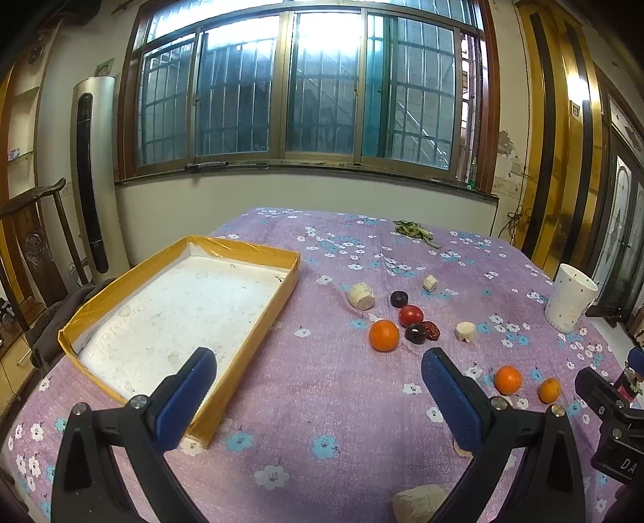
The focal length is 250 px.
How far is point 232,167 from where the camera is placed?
1309mm

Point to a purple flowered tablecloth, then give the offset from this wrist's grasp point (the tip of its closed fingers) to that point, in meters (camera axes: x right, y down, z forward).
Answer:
(330, 394), offset (0.012, 0.076, 0.083)

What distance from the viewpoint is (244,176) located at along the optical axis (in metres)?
1.323

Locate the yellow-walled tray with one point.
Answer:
[258,318]

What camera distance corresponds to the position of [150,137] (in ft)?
4.676

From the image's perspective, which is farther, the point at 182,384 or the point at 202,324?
the point at 202,324

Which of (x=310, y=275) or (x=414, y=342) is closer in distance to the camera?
(x=414, y=342)

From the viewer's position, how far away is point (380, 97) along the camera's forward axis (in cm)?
113.2

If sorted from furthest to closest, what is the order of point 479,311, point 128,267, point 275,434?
point 128,267
point 479,311
point 275,434

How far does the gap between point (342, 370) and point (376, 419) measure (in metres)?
0.064

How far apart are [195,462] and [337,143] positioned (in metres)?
1.548

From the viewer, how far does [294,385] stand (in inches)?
8.68

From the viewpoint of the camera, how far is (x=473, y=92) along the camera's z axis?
1.022m

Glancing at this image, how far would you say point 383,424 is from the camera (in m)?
0.185

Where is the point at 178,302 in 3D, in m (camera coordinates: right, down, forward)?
(-0.196, 0.036, 0.310)

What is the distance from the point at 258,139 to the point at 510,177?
5.381 ft

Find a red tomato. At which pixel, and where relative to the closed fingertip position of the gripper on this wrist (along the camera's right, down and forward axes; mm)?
(411, 315), offset (117, 13, 161)

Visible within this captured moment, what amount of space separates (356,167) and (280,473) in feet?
4.497

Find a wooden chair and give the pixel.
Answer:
(36, 249)

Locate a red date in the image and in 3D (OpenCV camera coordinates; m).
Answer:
(432, 331), at (0.141, 0.067, 0.278)

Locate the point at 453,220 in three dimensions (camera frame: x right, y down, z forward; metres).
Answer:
(0.805, -0.335, 1.292)

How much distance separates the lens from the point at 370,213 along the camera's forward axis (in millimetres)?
1347
